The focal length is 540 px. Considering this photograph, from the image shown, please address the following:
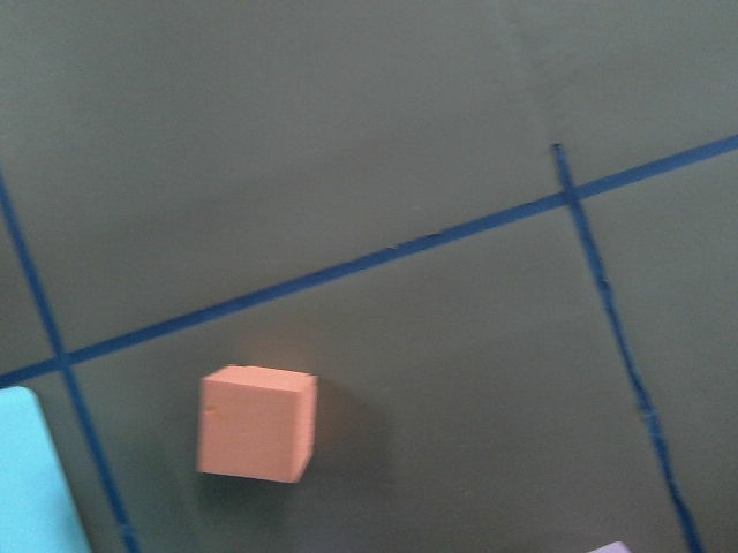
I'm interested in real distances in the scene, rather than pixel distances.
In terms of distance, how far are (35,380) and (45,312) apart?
5.3cm

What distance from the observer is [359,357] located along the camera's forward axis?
39.4 centimetres

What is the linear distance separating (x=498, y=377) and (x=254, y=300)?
0.188m

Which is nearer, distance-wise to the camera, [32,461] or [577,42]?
[577,42]

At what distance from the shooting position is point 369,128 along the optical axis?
390 millimetres

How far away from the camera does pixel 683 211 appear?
37.9 centimetres

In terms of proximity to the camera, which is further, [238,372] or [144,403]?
[144,403]

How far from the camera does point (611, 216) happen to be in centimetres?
38.2

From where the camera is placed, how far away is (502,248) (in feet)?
1.268

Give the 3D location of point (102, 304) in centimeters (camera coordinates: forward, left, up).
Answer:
(40.4, 20.1, -1.9)

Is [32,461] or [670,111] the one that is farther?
[32,461]

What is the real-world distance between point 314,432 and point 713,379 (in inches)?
11.38

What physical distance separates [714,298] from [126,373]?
1.419 feet

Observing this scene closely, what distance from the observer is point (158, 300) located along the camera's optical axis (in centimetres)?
40.2

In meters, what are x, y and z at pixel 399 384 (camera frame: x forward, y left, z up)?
(0.393, -0.022, -0.077)

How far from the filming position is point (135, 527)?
407 mm

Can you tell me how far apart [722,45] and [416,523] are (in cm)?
40.6

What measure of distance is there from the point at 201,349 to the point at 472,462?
0.710 ft

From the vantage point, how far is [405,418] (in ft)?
1.290

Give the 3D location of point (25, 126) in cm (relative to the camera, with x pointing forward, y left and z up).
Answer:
(40.3, 25.9, 11.6)

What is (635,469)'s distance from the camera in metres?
0.385
